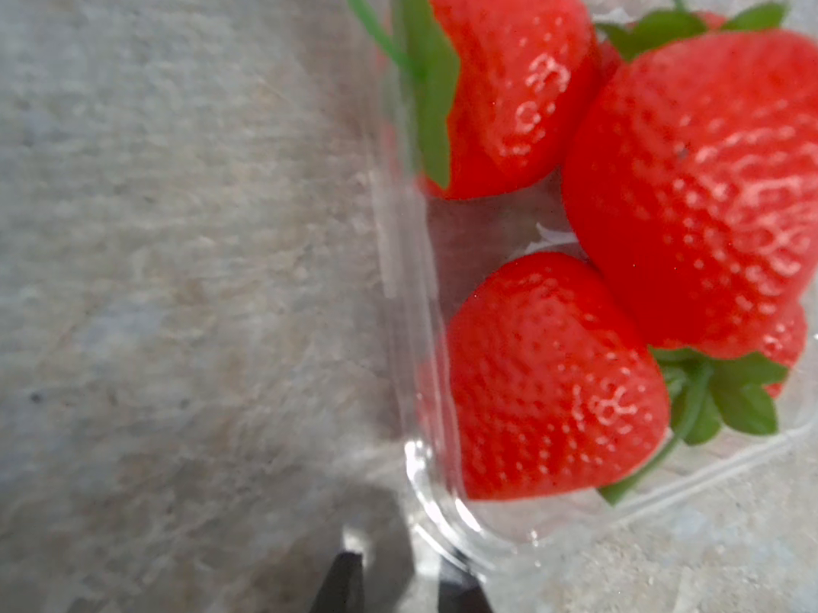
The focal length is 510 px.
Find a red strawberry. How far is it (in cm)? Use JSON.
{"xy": [558, 392], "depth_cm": 8.5}
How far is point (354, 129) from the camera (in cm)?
10.5
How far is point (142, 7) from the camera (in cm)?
9.1
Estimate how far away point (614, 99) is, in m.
0.085
